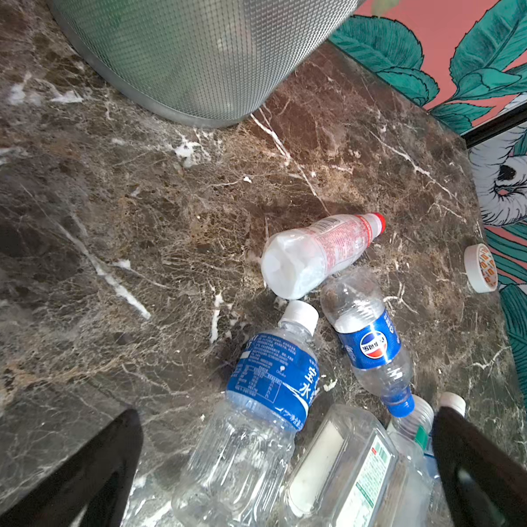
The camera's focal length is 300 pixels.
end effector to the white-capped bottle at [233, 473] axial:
5 centimeters.
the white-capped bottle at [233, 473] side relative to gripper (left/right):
Left.
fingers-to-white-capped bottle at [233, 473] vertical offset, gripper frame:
Down by 11 centimeters.
